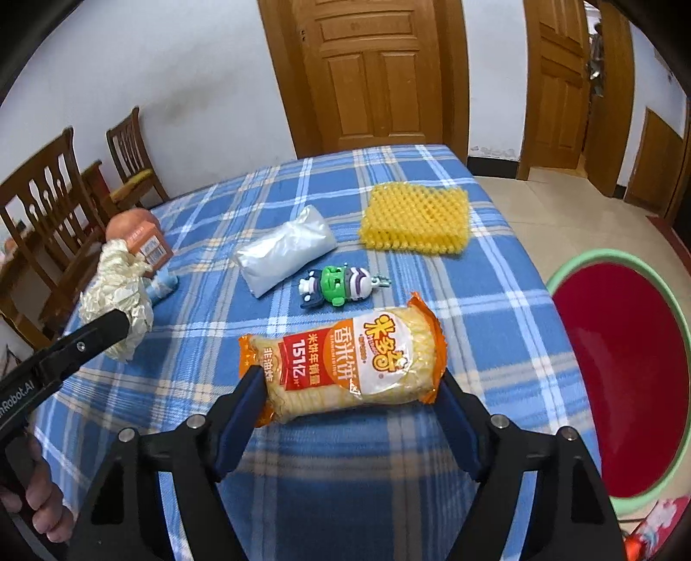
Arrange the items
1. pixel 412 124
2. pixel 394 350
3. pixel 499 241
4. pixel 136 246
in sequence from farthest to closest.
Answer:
pixel 412 124
pixel 136 246
pixel 499 241
pixel 394 350

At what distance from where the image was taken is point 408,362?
0.312 ft

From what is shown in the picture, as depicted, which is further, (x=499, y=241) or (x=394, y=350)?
(x=499, y=241)

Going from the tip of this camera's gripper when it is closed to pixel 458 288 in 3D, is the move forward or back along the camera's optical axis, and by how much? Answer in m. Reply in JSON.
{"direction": "forward", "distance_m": 0.027}

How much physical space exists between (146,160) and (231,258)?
1.76m

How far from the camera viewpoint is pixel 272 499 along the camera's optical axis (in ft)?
0.32

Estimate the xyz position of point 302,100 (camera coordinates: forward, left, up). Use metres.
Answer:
(1.155, 0.241, 1.115)

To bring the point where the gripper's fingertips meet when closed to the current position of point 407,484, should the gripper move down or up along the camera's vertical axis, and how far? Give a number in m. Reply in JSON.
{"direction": "down", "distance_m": 0.046}

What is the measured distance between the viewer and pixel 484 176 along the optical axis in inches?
51.46

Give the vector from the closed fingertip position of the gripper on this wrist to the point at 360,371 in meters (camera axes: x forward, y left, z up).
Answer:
(-0.032, -0.004, 0.010)

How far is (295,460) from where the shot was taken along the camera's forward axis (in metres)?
0.11

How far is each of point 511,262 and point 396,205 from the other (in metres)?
0.10

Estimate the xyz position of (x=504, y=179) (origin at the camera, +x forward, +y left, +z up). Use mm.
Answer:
(1275, -958, 733)

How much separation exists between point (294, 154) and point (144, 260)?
55.01 inches

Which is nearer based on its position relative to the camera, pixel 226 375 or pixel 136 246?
pixel 226 375

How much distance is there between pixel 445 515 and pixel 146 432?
18.3cm

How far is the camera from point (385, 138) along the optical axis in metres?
1.42

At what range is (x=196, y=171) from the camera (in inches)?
55.21

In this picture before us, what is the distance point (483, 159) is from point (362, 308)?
1.55m

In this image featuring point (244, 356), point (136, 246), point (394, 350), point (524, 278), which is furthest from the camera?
point (136, 246)

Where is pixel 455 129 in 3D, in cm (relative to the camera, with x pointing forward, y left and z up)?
(112.1, -58.6, 91.7)

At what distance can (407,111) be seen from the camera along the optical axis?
1254 millimetres

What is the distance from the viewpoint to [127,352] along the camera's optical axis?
12.0 cm

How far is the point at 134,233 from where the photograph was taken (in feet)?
0.70

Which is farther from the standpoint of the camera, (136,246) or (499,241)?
(136,246)

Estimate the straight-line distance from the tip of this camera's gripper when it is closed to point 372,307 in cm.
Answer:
4.7

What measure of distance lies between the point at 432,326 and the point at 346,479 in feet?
0.26
